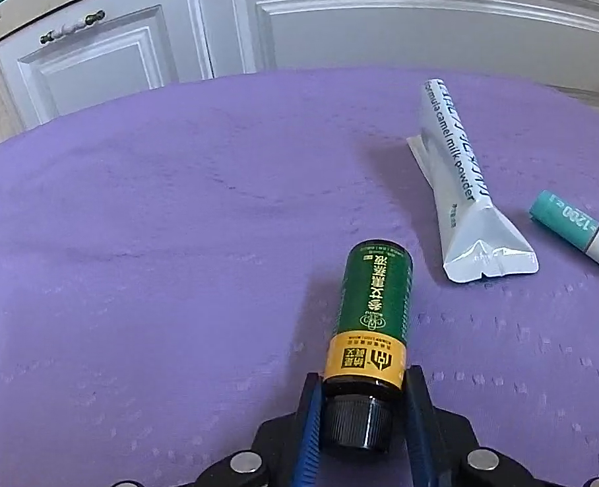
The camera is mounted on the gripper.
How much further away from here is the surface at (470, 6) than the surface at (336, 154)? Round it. 25 centimeters
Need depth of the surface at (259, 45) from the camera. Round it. 53 centimeters
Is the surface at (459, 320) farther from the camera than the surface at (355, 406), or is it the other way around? the surface at (459, 320)
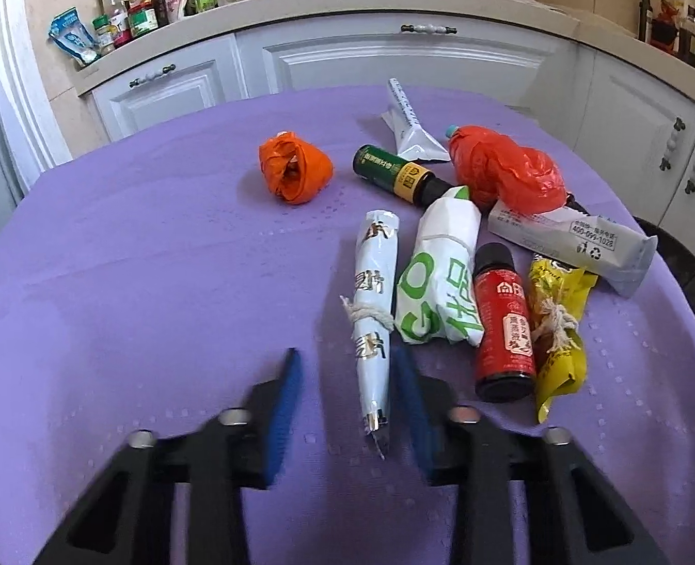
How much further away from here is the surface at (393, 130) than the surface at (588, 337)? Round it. 14 centimeters
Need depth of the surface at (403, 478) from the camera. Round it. 9 centimeters
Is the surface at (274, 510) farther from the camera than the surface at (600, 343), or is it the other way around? the surface at (600, 343)
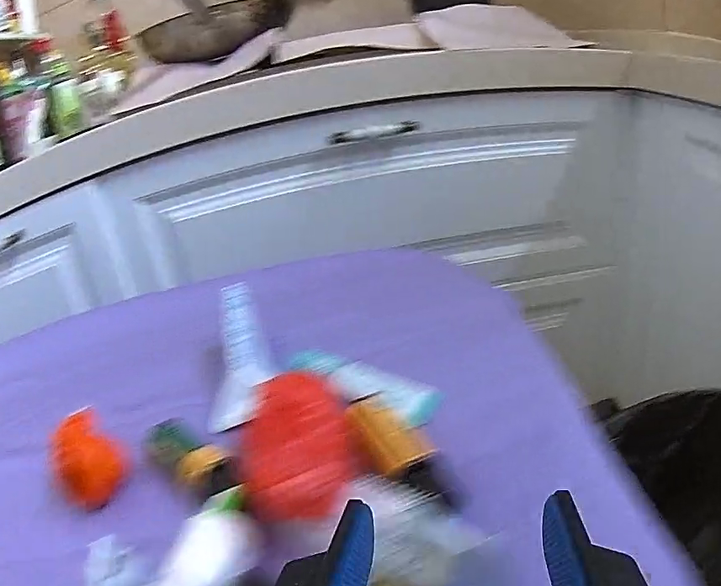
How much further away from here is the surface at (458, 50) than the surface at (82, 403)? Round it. 31 centimeters
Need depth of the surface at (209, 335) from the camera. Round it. 37 centimeters
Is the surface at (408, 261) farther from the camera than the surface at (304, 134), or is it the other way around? the surface at (304, 134)
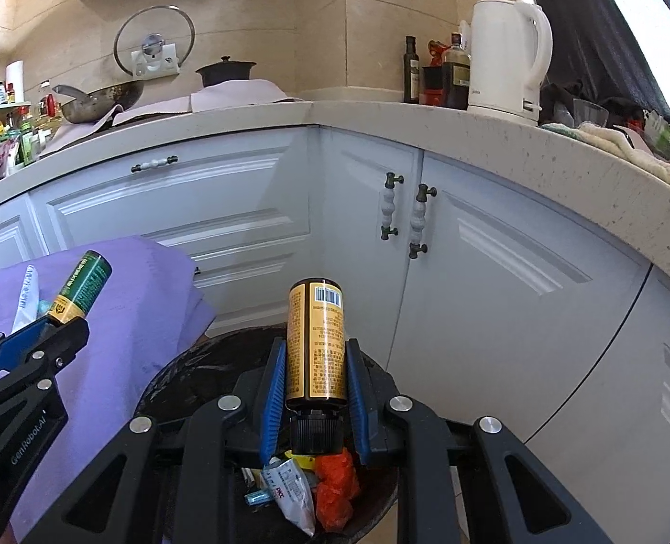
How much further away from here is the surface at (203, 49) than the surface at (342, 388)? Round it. 73 centimeters
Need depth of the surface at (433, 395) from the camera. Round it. 49 centimeters
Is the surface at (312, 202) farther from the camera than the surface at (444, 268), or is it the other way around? the surface at (312, 202)
